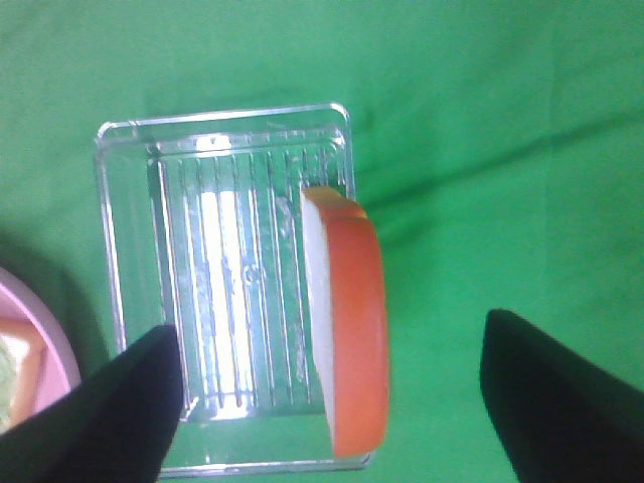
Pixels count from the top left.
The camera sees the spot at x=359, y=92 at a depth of 30 cm.
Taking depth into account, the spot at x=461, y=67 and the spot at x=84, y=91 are 23 cm apart.
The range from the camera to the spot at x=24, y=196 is 32 cm.
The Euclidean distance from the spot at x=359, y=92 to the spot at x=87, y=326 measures 23 cm.
